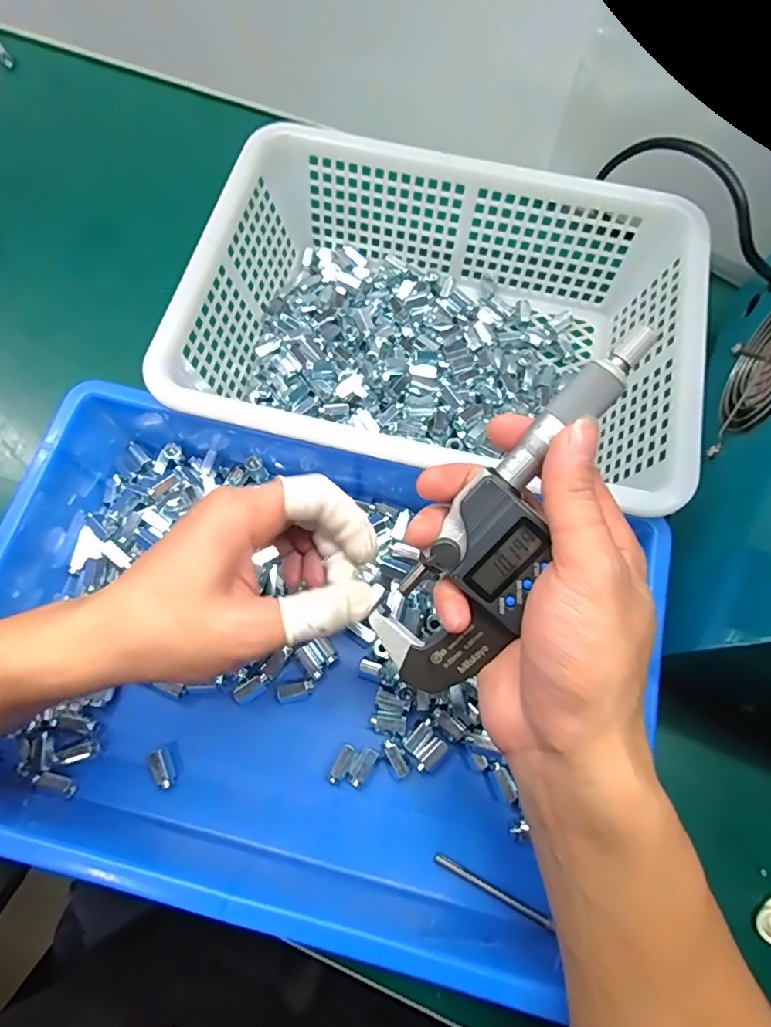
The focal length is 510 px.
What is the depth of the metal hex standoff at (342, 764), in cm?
29.7
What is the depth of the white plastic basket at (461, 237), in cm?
35.4
